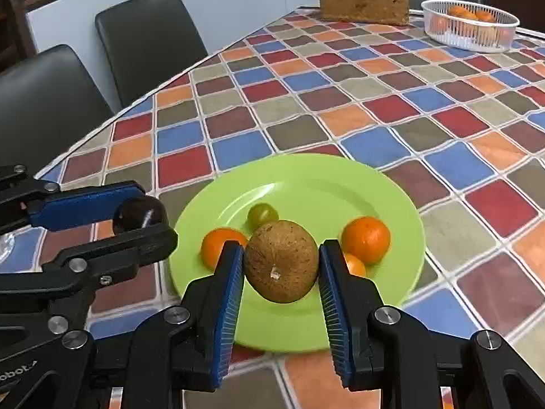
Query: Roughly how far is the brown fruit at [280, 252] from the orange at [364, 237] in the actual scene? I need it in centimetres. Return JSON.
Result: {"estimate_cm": 16.5}
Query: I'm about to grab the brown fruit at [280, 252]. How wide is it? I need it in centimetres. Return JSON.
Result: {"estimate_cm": 2.4}
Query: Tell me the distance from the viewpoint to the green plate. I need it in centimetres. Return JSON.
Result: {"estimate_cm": 34.6}
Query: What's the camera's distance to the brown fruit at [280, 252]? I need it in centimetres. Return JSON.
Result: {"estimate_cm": 10.7}
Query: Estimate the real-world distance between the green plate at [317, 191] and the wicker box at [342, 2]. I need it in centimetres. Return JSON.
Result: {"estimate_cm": 72.3}
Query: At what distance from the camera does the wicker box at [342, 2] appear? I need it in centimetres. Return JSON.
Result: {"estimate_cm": 88.3}
